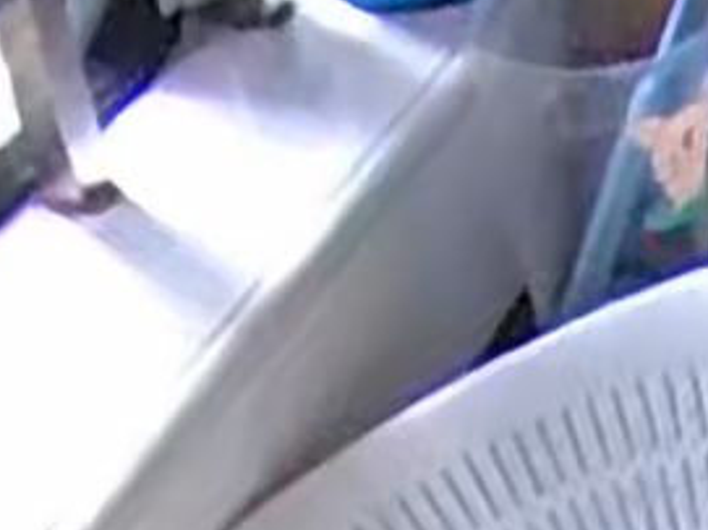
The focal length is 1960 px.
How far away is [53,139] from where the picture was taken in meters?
0.661

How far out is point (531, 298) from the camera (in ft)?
2.246

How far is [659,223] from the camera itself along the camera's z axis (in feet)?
2.163

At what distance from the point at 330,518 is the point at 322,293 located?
0.115m

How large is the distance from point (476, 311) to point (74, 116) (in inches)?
6.09

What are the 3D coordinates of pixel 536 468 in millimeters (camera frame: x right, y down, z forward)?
(58, 64, 622)

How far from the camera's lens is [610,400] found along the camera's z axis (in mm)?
618

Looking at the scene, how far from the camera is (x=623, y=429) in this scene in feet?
2.022

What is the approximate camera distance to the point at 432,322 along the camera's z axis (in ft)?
2.283

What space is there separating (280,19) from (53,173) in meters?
0.129

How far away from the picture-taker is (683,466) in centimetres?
61.2

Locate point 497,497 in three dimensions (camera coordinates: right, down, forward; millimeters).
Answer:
(45, 73, 620)

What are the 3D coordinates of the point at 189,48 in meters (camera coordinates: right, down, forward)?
(-0.062, -0.082, 0.739)

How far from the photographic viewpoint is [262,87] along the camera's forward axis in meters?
0.752

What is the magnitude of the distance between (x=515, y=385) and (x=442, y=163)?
8.5 centimetres

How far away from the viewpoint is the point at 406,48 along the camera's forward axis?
0.725m

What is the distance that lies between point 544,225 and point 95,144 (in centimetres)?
15.7

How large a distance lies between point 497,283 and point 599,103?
0.275ft
